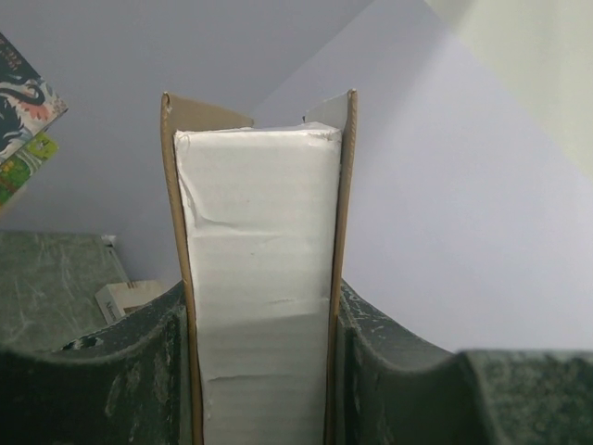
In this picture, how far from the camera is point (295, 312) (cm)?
10.5cm

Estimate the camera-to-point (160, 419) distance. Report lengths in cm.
8.3cm

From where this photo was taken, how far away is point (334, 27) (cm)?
80.6cm

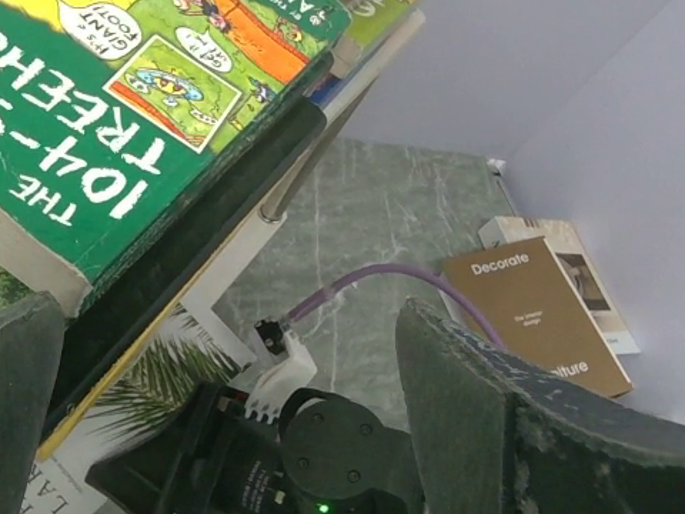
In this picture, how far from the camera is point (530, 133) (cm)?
106.8cm

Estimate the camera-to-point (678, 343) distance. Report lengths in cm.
87.1cm

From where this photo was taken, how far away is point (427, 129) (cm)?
98.7cm

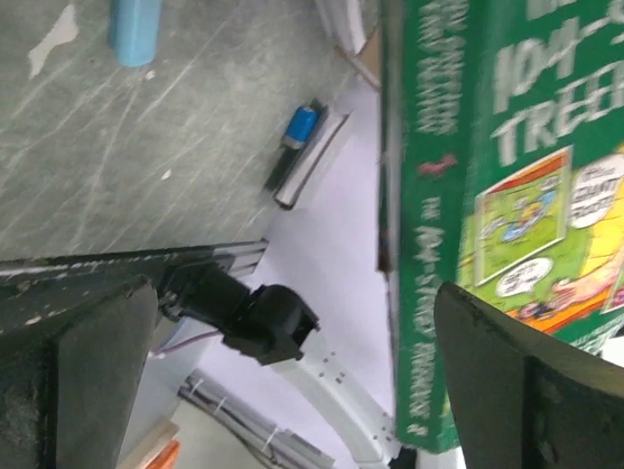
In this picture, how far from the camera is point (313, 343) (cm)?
57.1cm

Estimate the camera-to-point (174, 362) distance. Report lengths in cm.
73.9cm

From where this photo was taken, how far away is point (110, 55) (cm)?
26.0cm

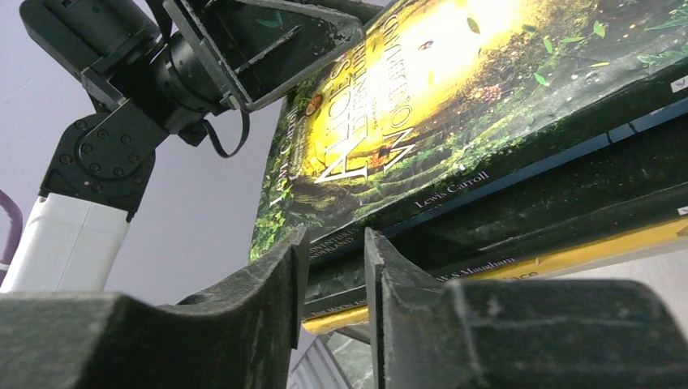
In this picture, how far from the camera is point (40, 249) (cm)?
22.3cm

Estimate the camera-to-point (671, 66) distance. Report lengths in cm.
8.7cm

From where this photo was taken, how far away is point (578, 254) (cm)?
12.3cm

